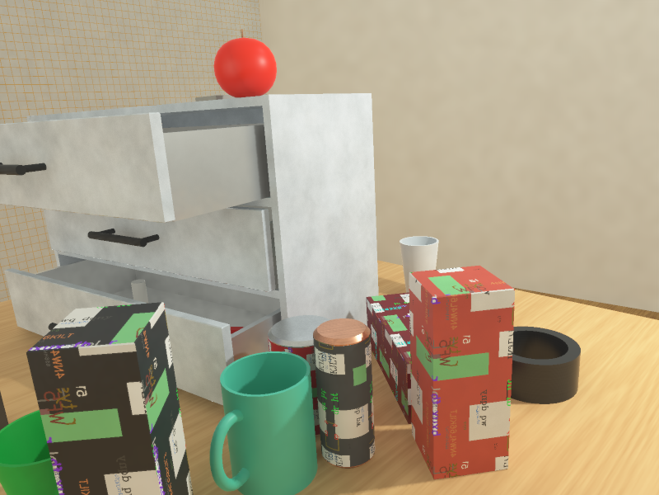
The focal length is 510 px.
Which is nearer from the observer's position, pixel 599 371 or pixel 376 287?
pixel 599 371

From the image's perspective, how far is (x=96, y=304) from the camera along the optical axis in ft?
2.235

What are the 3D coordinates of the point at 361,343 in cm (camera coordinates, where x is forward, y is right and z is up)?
(45.0, 2.8, -8.5)

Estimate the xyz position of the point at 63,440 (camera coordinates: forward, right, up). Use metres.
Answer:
(0.322, -0.168, -0.122)

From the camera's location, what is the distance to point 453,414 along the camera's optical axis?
0.445 meters

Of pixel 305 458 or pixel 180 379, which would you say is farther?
pixel 180 379

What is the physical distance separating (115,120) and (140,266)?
12.46 inches

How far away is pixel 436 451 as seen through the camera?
1.484ft

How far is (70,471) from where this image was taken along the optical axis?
12.90 inches

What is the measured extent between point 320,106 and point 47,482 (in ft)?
1.553

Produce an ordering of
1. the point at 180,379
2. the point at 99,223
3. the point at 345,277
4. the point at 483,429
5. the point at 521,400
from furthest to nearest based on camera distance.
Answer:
the point at 99,223, the point at 345,277, the point at 180,379, the point at 521,400, the point at 483,429

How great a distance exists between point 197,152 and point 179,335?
0.221 m

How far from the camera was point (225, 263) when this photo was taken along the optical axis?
63.5 centimetres

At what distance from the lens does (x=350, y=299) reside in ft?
2.396

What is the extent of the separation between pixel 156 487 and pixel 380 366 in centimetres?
37.0

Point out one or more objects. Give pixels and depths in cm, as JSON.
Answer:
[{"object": "box", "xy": [461, 369], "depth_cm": 43.5}, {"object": "cup", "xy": [418, 255], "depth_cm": 86.4}, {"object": "can", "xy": [344, 392], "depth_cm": 45.6}, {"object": "mug", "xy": [266, 426], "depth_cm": 42.8}]

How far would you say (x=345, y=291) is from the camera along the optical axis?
0.717 meters

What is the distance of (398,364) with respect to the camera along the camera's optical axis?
562mm
